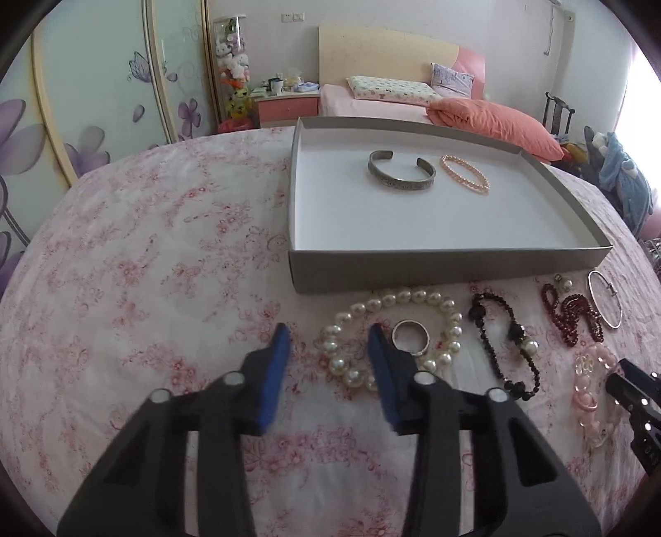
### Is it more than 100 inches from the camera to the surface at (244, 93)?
no

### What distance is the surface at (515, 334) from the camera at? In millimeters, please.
~119 millimeters

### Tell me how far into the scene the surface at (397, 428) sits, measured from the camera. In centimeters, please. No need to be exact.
~6 centimeters

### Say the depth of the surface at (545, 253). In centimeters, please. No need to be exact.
~13 centimeters

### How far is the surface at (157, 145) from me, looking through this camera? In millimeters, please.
~1008 millimeters

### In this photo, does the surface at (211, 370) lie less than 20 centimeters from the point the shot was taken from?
yes

